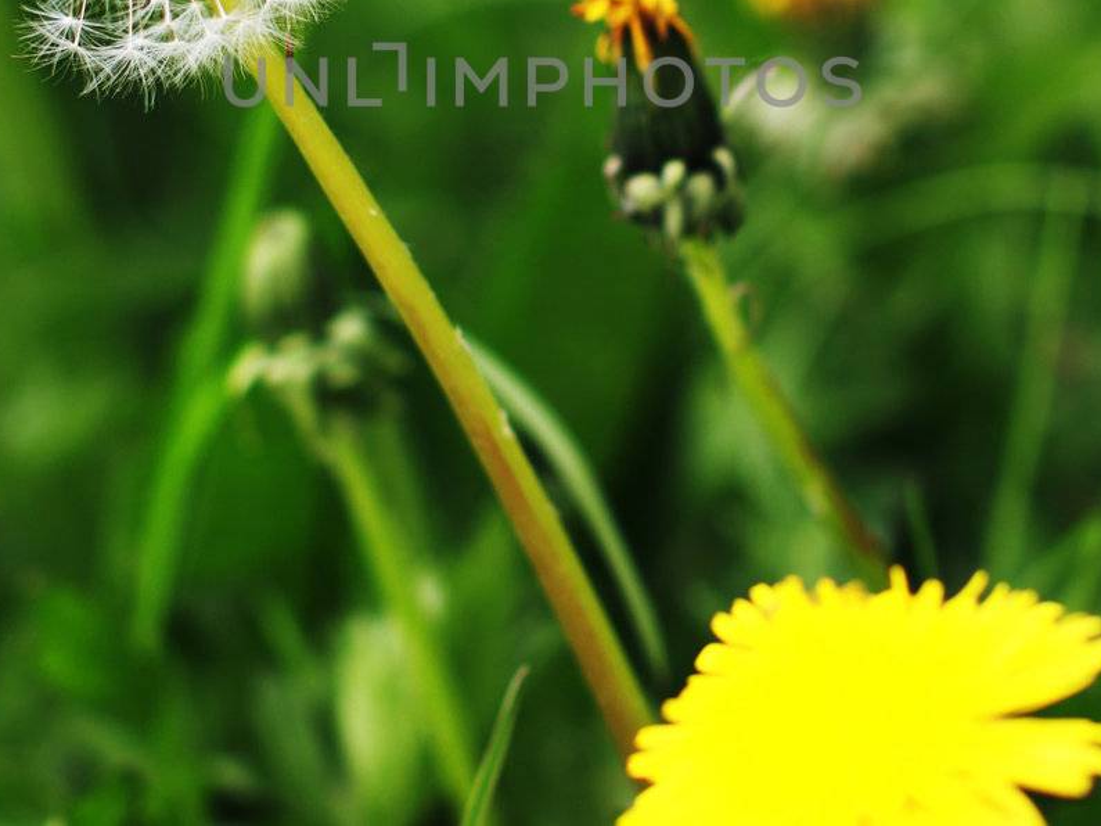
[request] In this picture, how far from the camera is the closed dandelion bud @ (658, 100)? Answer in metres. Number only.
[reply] 0.231
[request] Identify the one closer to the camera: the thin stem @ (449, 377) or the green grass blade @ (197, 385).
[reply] thin stem
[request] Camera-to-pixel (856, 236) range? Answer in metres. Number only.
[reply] 0.375
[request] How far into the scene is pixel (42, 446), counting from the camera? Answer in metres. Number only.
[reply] 0.337
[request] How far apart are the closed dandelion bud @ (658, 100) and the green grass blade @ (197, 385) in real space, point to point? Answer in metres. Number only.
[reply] 0.074
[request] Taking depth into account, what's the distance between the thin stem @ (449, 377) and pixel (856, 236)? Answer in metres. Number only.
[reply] 0.163
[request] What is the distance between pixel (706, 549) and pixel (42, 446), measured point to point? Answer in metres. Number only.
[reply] 0.086
